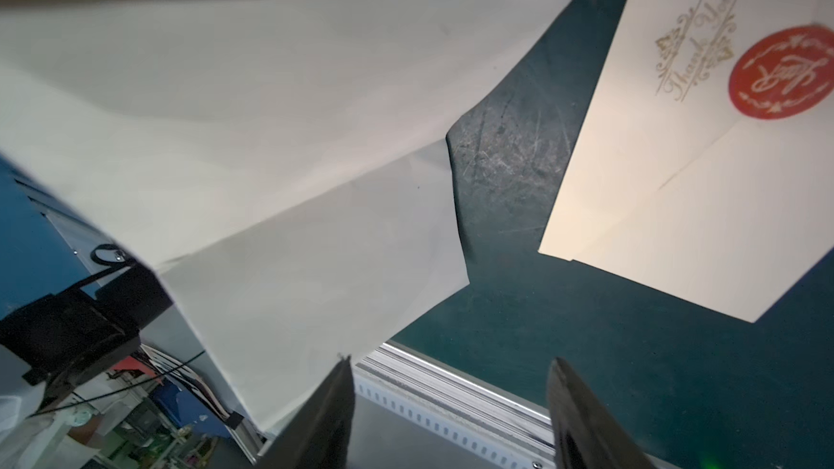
To touch the red wax seal near (789, 69), the robot must shift its gripper 122 mm to the right, 75 mm up and 60 mm forward.
To center on the paper near (725, 237), the arm must translate right.
